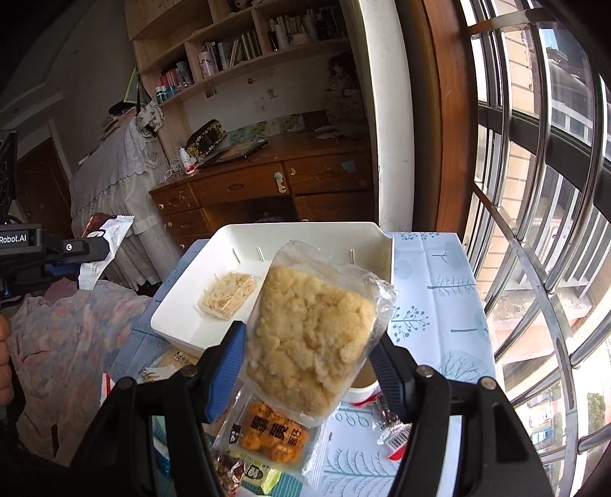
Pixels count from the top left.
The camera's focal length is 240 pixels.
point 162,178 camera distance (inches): 44.7
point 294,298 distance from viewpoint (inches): 4.1
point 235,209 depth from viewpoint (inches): 51.3
